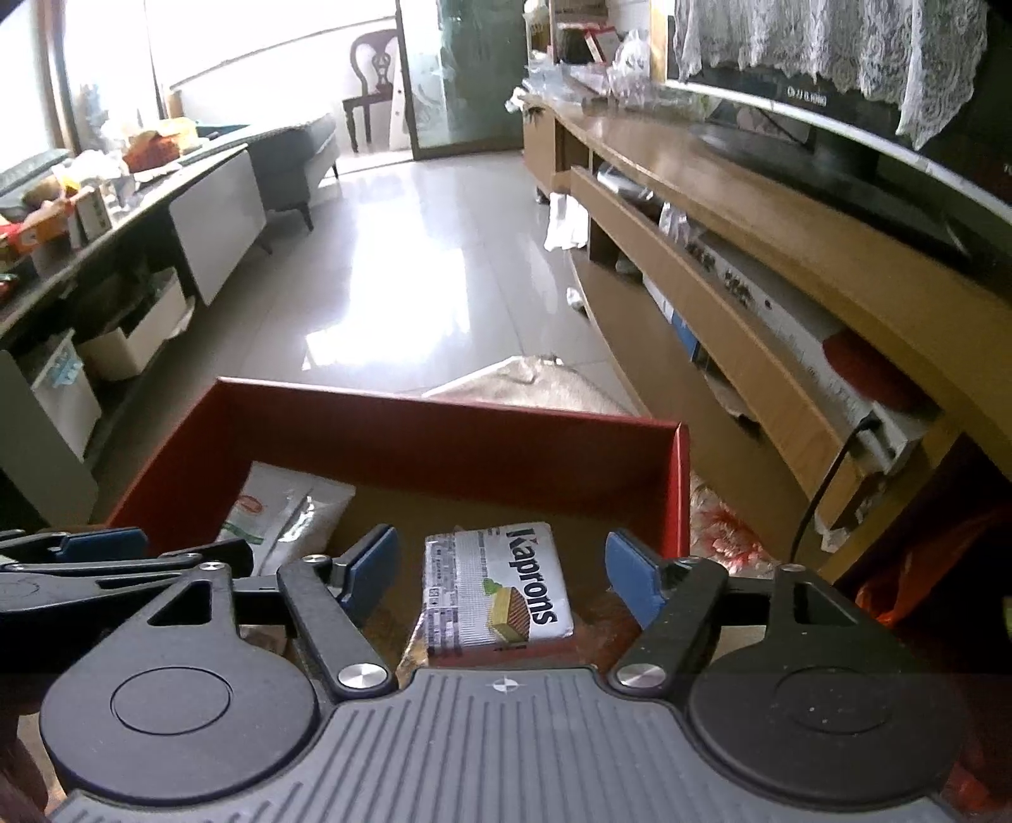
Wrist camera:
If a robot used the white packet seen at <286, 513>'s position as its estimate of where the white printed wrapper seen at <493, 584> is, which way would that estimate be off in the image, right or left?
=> left
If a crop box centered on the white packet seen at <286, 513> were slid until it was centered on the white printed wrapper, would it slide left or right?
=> right
